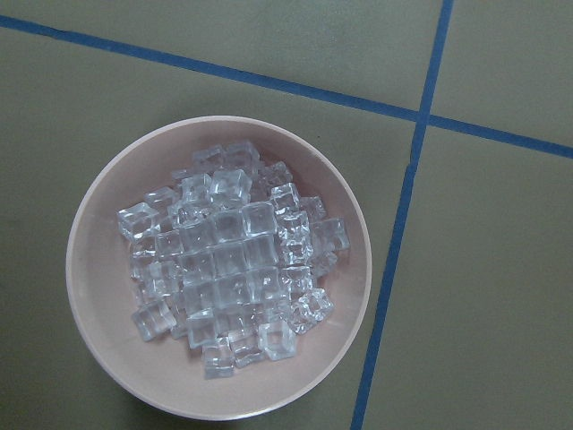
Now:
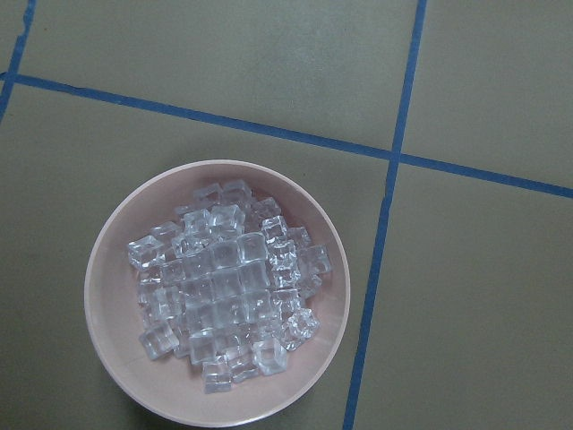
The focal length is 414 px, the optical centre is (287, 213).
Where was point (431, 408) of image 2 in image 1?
[450, 397]
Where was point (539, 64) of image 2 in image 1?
out of view
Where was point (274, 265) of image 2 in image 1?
[283, 239]
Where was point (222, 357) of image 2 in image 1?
[224, 339]
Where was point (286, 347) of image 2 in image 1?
[295, 329]
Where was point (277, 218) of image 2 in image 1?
[289, 185]
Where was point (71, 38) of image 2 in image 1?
out of view
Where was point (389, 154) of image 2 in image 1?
[416, 115]
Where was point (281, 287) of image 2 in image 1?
[291, 264]
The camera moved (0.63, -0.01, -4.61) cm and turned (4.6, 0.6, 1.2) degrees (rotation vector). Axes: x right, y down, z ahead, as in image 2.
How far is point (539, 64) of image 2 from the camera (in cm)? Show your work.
In image 1: out of view, so can't triangulate
Estimated depth ≈ 45.1 cm
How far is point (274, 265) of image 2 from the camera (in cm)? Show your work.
In image 1: (283, 239)
Lens distortion: small
Corrected for the turn = (283, 239) rotated by (-4.6, -0.6, -1.2) degrees = (280, 273)
Shift in y = 273 − 265 = 8 px, too small to triangulate
Estimated depth ≈ 36.1 cm
